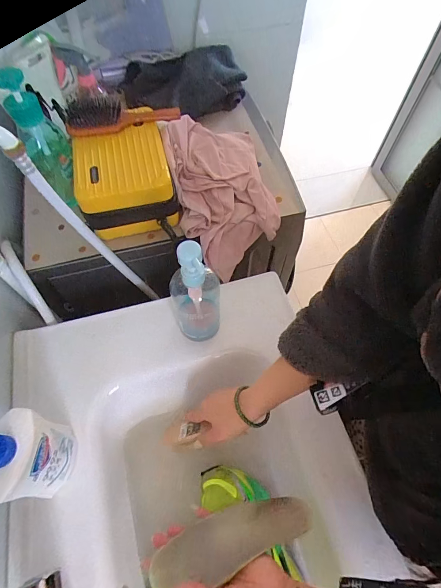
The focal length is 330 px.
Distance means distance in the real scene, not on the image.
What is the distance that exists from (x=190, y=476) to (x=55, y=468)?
21.9cm

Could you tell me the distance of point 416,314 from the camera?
10.88 inches

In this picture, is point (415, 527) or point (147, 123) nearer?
point (415, 527)

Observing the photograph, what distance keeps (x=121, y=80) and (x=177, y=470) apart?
0.86 meters

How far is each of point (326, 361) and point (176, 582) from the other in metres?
0.30

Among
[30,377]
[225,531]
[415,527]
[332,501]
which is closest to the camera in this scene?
[415,527]

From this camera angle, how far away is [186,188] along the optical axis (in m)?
0.59

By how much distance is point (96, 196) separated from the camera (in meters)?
0.50

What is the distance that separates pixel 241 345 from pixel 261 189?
291mm

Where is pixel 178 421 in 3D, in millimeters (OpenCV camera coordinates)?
(-72, 216, 556)

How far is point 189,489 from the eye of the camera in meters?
0.53

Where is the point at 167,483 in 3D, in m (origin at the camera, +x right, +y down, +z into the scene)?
(-0.085, 0.306, 0.529)

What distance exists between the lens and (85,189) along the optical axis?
509 millimetres

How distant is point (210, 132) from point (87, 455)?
1.967ft

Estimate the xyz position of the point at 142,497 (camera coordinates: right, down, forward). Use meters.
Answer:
(-0.123, 0.319, 0.514)

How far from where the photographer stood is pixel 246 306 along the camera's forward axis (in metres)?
0.58

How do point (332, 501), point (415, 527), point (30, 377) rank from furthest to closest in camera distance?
point (30, 377) > point (332, 501) > point (415, 527)

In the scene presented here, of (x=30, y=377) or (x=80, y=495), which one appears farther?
(x=30, y=377)

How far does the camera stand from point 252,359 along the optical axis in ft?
1.81

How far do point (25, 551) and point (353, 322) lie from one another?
1.552ft

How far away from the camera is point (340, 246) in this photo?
149.7cm

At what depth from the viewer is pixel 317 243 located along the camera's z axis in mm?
1513

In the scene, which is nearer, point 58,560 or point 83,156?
point 58,560
